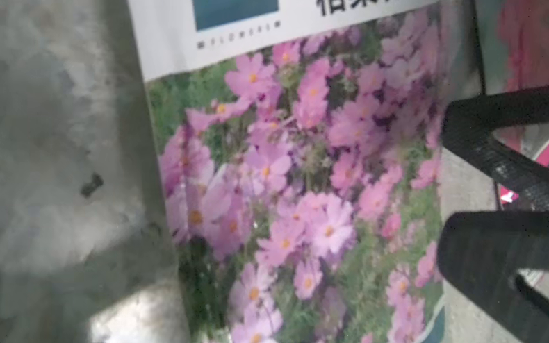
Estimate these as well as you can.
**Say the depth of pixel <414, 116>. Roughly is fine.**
Depth: 155 mm.

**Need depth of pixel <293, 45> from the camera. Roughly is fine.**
113 mm, roughly.

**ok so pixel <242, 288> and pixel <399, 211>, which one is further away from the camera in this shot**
I'd go with pixel <399, 211>.

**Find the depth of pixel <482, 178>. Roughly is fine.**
Its depth is about 199 mm.

